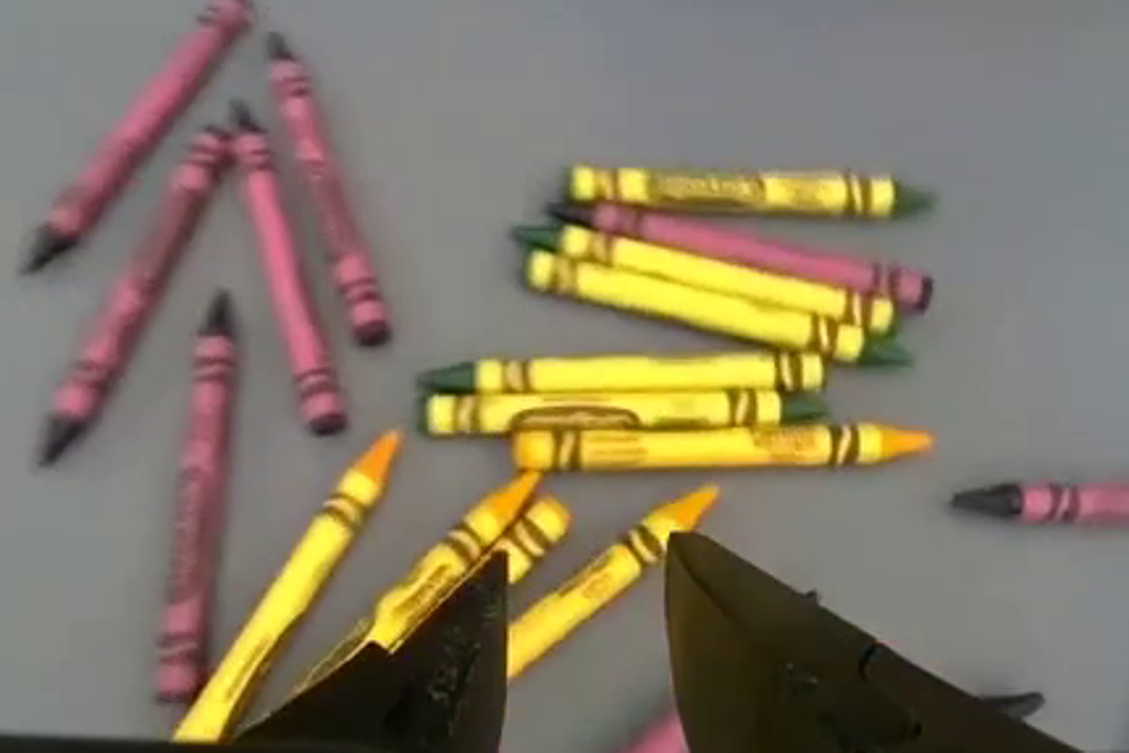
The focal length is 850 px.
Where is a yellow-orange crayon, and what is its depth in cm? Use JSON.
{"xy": [852, 444], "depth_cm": 18.4}
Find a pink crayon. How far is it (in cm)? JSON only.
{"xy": [290, 80], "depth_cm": 21.4}
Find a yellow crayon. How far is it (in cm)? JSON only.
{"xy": [337, 523], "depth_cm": 17.8}
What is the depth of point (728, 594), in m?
0.085
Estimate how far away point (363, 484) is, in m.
0.181
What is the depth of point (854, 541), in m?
0.184
